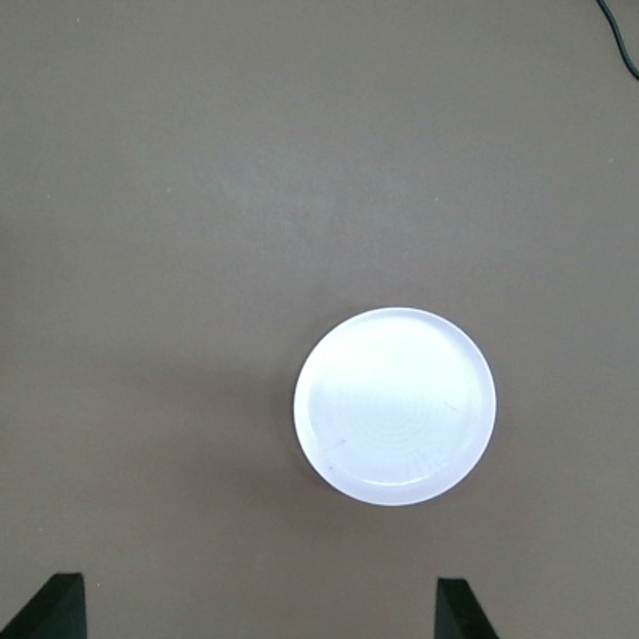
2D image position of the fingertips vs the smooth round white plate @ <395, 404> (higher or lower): lower
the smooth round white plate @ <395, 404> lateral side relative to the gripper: right
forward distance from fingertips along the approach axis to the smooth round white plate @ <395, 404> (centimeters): 39.5
